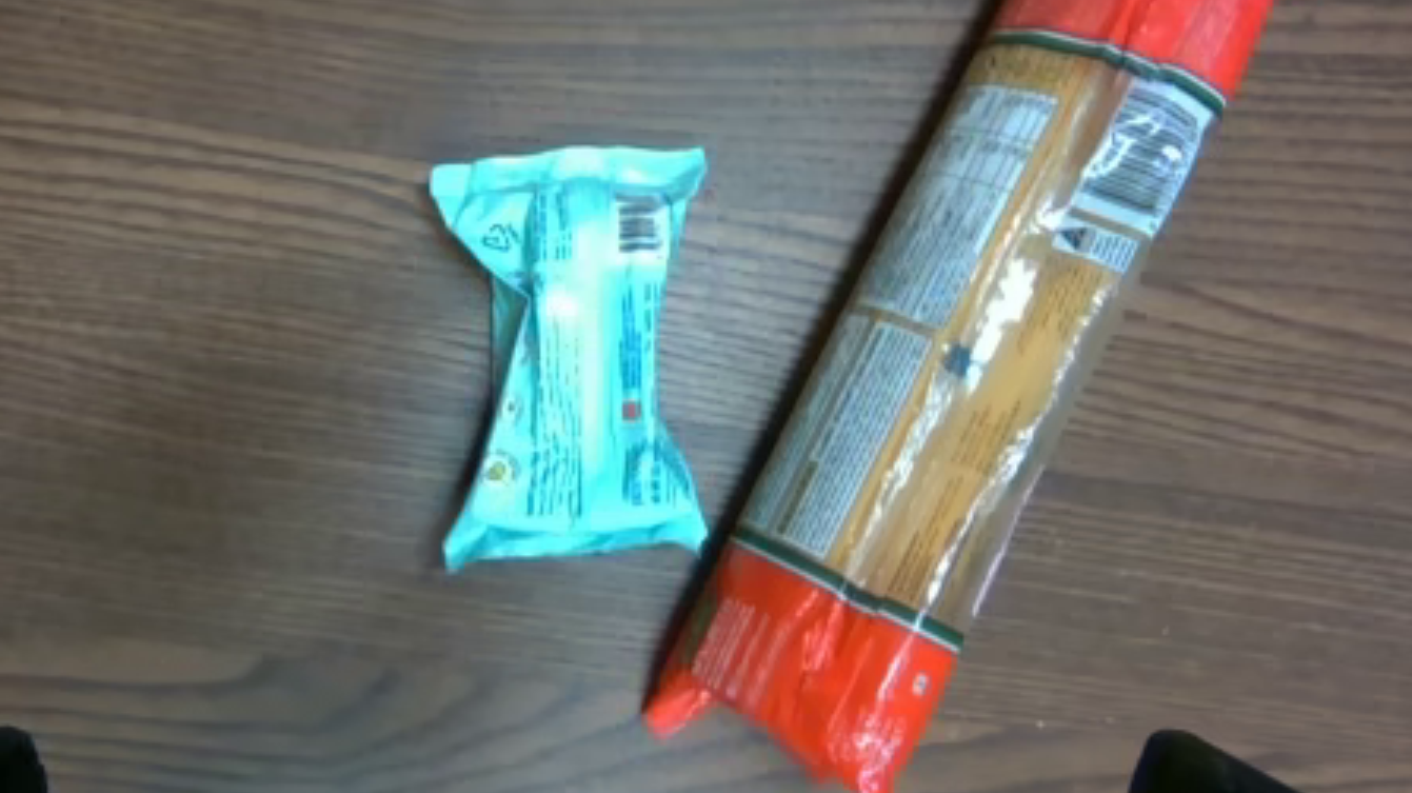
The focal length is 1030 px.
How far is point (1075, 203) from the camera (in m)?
0.303
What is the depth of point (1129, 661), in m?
0.362
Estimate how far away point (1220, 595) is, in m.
0.365
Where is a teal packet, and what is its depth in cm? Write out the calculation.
Pixel: (560, 216)
Edge pixels: (567, 149), (581, 550)
Size in the image = √((581 − 567)² + (550 − 149)²) = 401 px
True size ≈ 12.3 cm
Depth = focal length × true size / size in the image = 1030 × 12.3 / 401 = 31.6 cm
